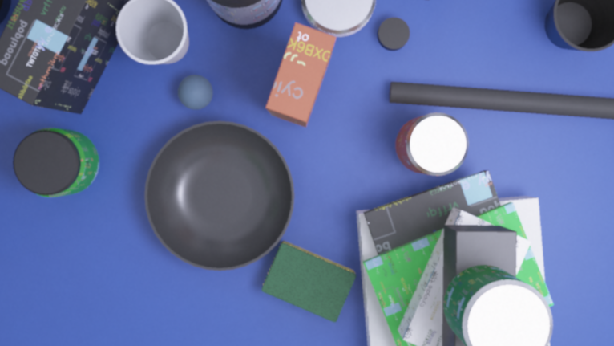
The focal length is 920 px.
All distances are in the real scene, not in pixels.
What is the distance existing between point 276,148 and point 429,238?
0.654 feet

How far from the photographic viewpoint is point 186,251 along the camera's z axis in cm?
105.9

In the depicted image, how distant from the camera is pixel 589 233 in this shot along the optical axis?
1.087 meters

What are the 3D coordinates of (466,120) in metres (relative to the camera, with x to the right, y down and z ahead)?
(0.187, -0.061, 1.085)

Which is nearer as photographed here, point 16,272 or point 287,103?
point 287,103

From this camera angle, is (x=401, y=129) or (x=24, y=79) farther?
(x=401, y=129)

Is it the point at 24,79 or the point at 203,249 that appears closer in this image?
the point at 24,79

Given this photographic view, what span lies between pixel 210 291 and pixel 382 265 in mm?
222

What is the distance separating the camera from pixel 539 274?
989mm

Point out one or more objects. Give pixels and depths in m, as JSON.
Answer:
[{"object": "sponge", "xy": [309, 281], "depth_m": 1.052}, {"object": "can", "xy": [432, 144], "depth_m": 0.963}, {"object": "ball", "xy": [195, 91], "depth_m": 1.043}, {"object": "box", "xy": [300, 75], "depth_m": 0.904}]

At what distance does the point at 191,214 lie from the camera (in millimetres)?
1081

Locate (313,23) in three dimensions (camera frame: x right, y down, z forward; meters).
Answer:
(0.007, -0.169, 1.052)

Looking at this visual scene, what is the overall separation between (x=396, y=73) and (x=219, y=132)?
8.59 inches

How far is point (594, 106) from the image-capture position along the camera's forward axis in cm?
105.9

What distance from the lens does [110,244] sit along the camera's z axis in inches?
42.76

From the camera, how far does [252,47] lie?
1.082 metres

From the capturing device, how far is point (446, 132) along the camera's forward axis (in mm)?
963

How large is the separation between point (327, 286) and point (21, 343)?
36.7 cm
